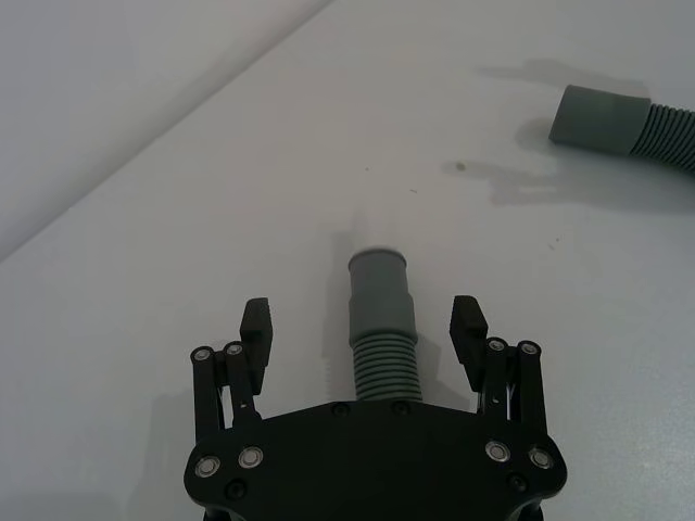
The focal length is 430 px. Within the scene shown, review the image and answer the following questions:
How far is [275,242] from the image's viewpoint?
0.201m

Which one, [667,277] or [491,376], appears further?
[667,277]

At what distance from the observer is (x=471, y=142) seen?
0.231 meters

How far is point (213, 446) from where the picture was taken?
97 mm

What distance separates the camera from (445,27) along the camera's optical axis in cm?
30.3

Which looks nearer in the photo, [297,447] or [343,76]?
[297,447]

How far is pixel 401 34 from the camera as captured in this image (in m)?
0.297

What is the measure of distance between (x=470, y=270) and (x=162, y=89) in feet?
0.760

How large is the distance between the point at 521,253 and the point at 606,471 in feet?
0.293

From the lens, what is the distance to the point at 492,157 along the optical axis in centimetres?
22.4

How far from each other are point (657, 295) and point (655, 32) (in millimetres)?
244

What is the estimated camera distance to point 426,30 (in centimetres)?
29.9

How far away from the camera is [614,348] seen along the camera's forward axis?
16.6 centimetres

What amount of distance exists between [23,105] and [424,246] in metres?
0.217

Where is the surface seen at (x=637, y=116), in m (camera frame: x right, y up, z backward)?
(0.148, 0.074, -0.214)

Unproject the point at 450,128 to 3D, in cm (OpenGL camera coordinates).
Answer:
(5.8, 7.5, -23.8)

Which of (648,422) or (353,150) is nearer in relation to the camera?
(648,422)
